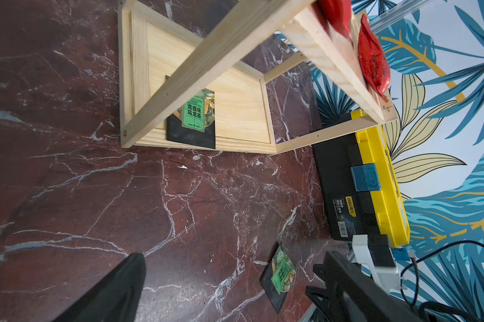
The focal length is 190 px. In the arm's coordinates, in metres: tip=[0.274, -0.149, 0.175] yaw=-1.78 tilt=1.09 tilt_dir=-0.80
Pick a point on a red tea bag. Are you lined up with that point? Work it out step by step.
Red tea bag: at (373, 63)
Where the gripper would land, going straight down: (123, 244)
Offset right in the picture ≈ 0.178 m
Offset up in the picture ≈ 0.195 m
Picture right, in the arm's axes = (cos(yaw), sin(yaw)) = (cos(-1.78), sin(-1.78)) = (-0.208, -0.978)
Picture up, in the arm's axes = (-sin(yaw), cos(yaw)) = (0.978, -0.208)
Move = offset right × picture right + offset up × picture up = 0.178 × (-0.208, -0.978) + 0.195 × (0.978, -0.208) = (0.154, -0.215) m
New position = tip + move = (0.274, -0.149) + (0.154, -0.215) = (0.428, -0.364) m
Length of the move = √(0.154² + (-0.215)²) = 0.264 m
Lined up (within 0.02 m)? 0.264 ≥ 0.02, so no
